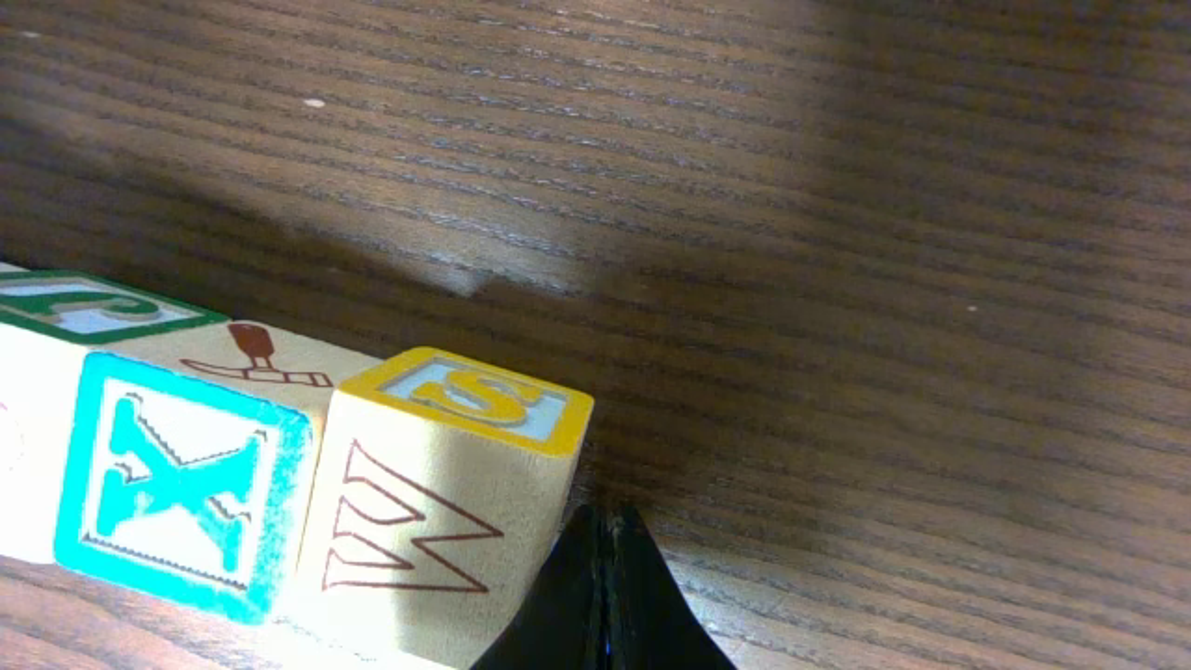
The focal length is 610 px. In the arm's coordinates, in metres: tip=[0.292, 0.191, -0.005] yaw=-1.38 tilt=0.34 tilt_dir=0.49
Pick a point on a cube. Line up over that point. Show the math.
Cube: at (71, 313)
Going straight down, the gripper lands at: (593, 537)
Gap right in the picture: about -0.070 m
Gap up in the picture: about 0.038 m
Picture right, in the arm's axes = (cos(yaw), sin(yaw)) = (cos(-1.38), sin(-1.38)) = (0.190, -0.982)
Picture up, in the arm's axes = (-sin(yaw), cos(yaw)) = (0.982, 0.190)
Move = gap right * picture right + gap up * picture up = -0.070 * (0.190, -0.982) + 0.038 * (0.982, 0.190) = (0.024, 0.076) m
Target = tip + move = (0.292, 0.191) + (0.024, 0.076) = (0.316, 0.267) m
Distance to move = sqrt(0.024^2 + 0.076^2) = 0.080 m
Lined up to begin with (within 0.02 m)? 0.080 >= 0.02, so no
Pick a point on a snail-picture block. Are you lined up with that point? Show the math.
Snail-picture block: at (453, 440)
Going straight down, the gripper lands at: (593, 537)
Gap right in the picture: about -0.014 m
Gap up in the picture: about 0.024 m
Picture right, in the arm's axes = (cos(yaw), sin(yaw)) = (cos(-1.38), sin(-1.38)) = (0.190, -0.982)
Picture up, in the arm's axes = (-sin(yaw), cos(yaw)) = (0.982, 0.190)
Move = gap right * picture right + gap up * picture up = -0.014 * (0.190, -0.982) + 0.024 * (0.982, 0.190) = (0.021, 0.018) m
Target = tip + move = (0.292, 0.191) + (0.021, 0.018) = (0.313, 0.209) m
Distance to move = sqrt(0.021^2 + 0.018^2) = 0.028 m
Lined up (within 0.02 m)? 0.028 >= 0.02, so no
